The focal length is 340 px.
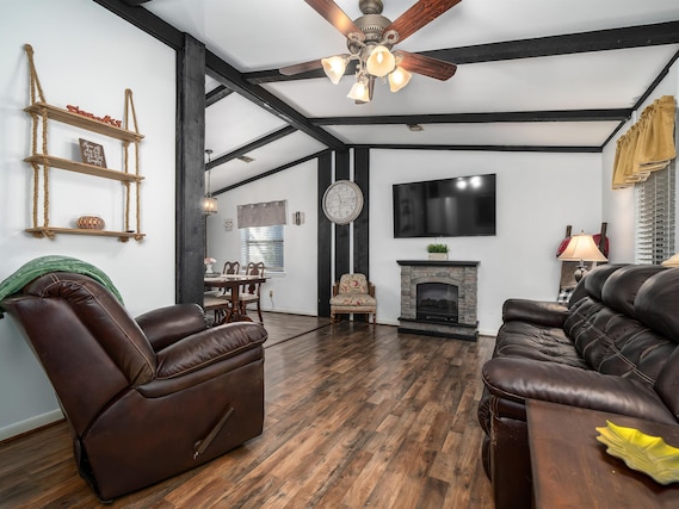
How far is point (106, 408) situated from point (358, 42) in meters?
2.31

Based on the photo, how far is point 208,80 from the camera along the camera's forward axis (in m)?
3.47

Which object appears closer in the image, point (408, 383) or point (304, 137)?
point (408, 383)

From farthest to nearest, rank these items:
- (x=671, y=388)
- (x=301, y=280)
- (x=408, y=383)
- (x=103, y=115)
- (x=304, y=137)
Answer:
(x=301, y=280) → (x=304, y=137) → (x=408, y=383) → (x=103, y=115) → (x=671, y=388)

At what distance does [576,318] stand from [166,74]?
11.6ft

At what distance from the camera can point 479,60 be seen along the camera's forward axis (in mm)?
2526

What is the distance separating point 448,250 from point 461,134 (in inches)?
60.6

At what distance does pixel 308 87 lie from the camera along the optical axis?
3.49 m

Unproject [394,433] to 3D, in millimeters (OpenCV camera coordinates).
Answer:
(326, 1053, 2003)

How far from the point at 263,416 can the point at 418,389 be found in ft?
4.29

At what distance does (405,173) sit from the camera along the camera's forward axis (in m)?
5.10

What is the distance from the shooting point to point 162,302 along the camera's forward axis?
8.91ft

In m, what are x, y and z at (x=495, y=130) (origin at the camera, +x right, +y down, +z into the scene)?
(1.82, -1.44, 3.91)

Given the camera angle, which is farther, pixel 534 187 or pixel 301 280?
pixel 301 280

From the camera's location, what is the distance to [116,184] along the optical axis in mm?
2443

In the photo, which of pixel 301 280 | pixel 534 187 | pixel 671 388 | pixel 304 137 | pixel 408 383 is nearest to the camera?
pixel 671 388

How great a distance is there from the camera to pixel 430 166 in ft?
16.1

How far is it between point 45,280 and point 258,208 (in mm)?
5360

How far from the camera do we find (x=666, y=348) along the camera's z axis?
1.23 meters

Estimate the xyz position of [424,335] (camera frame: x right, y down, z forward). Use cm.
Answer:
(113, 108, 451)

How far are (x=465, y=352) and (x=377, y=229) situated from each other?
2305 mm

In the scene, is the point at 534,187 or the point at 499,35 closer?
the point at 499,35

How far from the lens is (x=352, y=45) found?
2.17m
